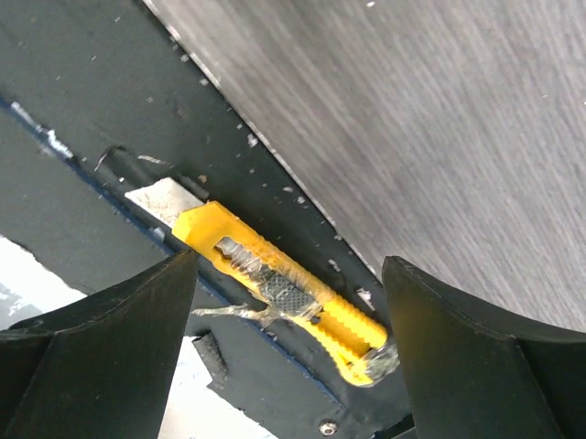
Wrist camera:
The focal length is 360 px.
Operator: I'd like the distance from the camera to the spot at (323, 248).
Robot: Around 0.158m.
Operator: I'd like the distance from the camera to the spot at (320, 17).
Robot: Around 0.119m.
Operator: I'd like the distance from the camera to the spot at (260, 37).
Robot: Around 0.121m.
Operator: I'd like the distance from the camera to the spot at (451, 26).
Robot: Around 0.122m.
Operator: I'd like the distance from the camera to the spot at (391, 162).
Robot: Around 0.143m.
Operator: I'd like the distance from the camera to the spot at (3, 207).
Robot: Around 0.140m.
